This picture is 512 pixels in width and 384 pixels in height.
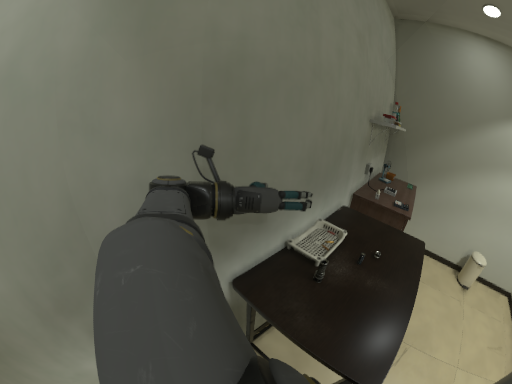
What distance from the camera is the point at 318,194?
2.880 feet

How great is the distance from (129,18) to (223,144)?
35.0 centimetres

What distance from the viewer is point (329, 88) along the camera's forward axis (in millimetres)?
658

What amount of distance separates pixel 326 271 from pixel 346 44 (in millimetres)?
1008

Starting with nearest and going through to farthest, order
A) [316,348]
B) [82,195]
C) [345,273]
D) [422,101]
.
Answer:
[82,195], [316,348], [345,273], [422,101]

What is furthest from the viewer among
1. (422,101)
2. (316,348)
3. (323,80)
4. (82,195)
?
(422,101)

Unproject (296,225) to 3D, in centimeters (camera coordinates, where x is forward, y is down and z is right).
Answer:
(83.1, 14.7, 17.8)

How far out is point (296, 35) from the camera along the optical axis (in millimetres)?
451

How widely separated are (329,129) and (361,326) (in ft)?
2.482

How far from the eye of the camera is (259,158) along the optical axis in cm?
53.5

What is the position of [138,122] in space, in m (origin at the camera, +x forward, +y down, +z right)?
(0.292, -0.126, -0.214)

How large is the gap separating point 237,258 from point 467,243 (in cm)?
257.8

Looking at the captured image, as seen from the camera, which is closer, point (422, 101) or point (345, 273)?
point (345, 273)

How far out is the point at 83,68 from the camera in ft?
0.590

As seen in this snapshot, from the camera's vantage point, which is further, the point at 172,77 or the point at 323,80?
the point at 323,80

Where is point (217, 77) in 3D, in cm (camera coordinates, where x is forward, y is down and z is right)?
(36.2, -24.7, -8.3)

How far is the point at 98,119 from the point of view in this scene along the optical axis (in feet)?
0.777

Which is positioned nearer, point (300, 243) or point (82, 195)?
point (82, 195)

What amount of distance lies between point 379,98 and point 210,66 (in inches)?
56.35

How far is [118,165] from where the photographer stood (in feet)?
0.957

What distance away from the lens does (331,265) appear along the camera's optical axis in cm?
70.8

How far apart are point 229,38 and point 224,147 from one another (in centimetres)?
26.3

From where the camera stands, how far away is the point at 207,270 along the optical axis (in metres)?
0.083
